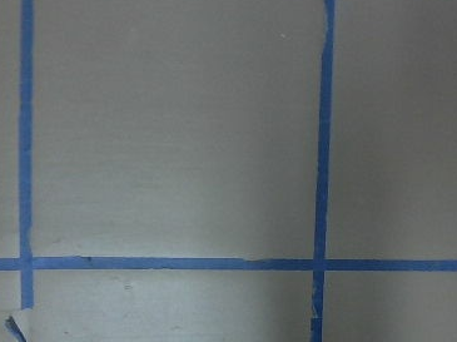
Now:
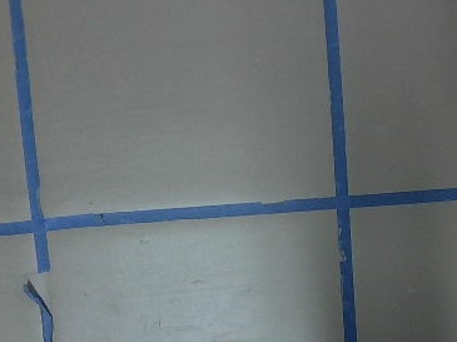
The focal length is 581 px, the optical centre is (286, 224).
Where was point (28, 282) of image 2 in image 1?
[10, 317]
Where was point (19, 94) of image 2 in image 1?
[18, 136]
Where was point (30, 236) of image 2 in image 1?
[17, 273]
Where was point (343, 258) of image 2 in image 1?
[314, 315]
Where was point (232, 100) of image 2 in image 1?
[225, 162]
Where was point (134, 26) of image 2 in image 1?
[138, 83]
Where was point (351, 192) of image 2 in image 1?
[327, 256]
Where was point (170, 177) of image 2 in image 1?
[160, 228]
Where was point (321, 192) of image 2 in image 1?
[300, 253]
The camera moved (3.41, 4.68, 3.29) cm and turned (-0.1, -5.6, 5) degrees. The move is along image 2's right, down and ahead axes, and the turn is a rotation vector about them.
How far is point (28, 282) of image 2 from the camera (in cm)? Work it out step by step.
Match in image 1: (10, 317)
Lens distortion: small
With the camera's turn undone = (10, 317) rotated by (0.1, 5.6, -5) degrees = (85, 333)
Disparity in x = 85 − 28 = 57 px
Pixels from centre = 85 − 286 = -201 px
Depth = (focal length × move right − pixels from centre × move ahead) / disparity = (581 × 3.41 − (-201) × 3.29) / 57 = (1981.21 − (-661.29)) / 57 = 2642.5 / 57 = 46.4 cm
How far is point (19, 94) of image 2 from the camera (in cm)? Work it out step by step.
Match in image 1: (18, 136)
Lens distortion: small
With the camera's turn undone = (18, 136) rotated by (0.1, 5.6, -5) degrees = (78, 159)
Disparity in y = 159 − 94 = 65 px
Pixels from centre = 159 − 224 = -65 px
Depth = (focal length × move down − pixels from centre × move ahead) / disparity = (581 × 4.68 − (-65) × 3.29) / 65 = (2719.08 − (-213.85)) / 65 = 2932.93 / 65 = 45.1 cm
